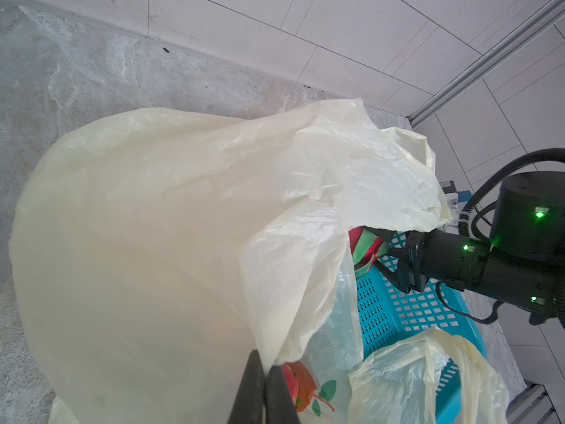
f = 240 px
How long would a straight line from the spot at pixel <364, 24> to the spot at pixel <173, 68> be?
1) 81.1 centimetres 2) 55.9 centimetres 3) 117.6 centimetres 4) 38.6 centimetres
-> 4) 38.6 centimetres
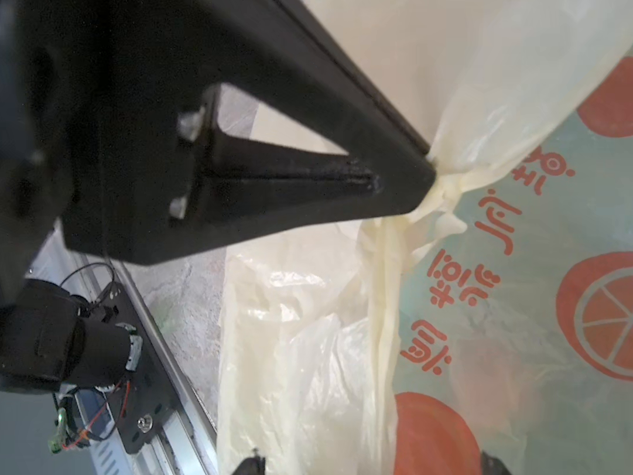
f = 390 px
How long would a straight line from the spot at pixel <335, 132> to the spot at pixel <165, 385> be?
1) 27.5 centimetres 2) 61.6 centimetres 3) 41.2 centimetres
-> 3) 41.2 centimetres
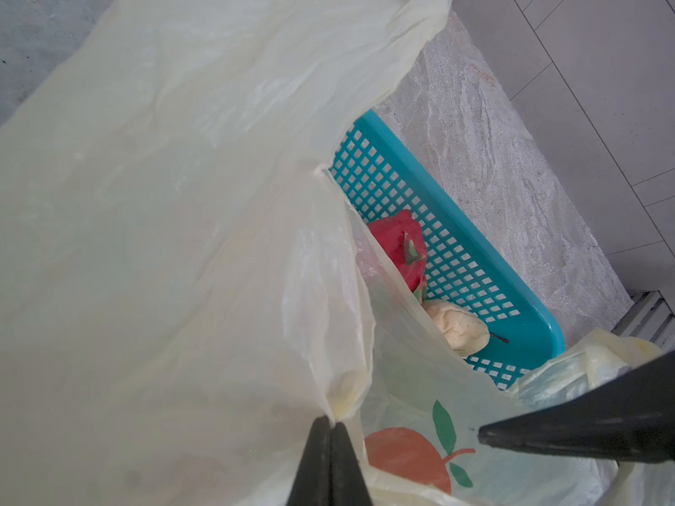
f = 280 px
How long would a straight line from the spot at pixel <414, 195> to the spot at pixel <521, 51> be?
1) 20.9 centimetres 2) 43.4 centimetres
-> 2) 43.4 centimetres
